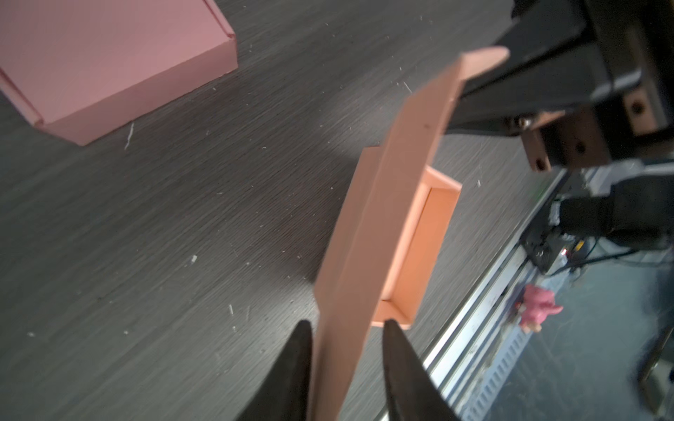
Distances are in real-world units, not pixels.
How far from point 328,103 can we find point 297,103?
1.46 inches

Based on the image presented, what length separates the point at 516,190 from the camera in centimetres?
38.3

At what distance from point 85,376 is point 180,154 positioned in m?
0.184

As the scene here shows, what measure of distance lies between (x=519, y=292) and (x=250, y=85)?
18.01 inches

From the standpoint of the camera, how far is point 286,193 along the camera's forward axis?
255 mm

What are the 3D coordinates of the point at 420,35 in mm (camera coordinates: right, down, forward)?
(107, -220, 336)

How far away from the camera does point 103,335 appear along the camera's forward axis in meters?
0.195

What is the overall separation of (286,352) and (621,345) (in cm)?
69.4

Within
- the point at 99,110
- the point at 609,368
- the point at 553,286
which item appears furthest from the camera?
the point at 609,368

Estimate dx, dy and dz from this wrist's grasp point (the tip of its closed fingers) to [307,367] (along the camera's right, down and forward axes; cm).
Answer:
(-1.2, 0.2, -1.4)

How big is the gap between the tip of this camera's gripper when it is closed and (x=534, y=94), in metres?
0.125

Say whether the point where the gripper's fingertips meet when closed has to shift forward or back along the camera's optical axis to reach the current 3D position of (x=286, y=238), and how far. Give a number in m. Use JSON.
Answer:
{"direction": "forward", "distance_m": 0.158}

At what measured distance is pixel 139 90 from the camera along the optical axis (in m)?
0.188

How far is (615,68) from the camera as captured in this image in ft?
0.297

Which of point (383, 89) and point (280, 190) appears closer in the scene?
point (280, 190)

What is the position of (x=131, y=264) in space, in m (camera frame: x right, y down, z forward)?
(-0.186, 0.051, 0.204)

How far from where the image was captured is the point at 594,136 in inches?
4.83

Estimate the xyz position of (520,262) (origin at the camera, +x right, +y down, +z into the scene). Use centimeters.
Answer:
(27.6, 9.2, 37.3)

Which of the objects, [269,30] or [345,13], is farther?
[345,13]

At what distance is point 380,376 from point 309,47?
1.219 ft

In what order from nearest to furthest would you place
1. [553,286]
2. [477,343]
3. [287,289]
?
[287,289] < [477,343] < [553,286]

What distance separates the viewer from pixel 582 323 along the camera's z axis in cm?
41.2

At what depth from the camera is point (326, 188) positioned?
0.271m

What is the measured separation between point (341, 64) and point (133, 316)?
318 millimetres

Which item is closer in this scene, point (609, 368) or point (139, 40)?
point (139, 40)

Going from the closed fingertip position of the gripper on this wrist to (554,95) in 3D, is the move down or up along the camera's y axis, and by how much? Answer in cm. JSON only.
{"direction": "up", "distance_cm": 9.2}

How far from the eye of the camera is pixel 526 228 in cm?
38.5
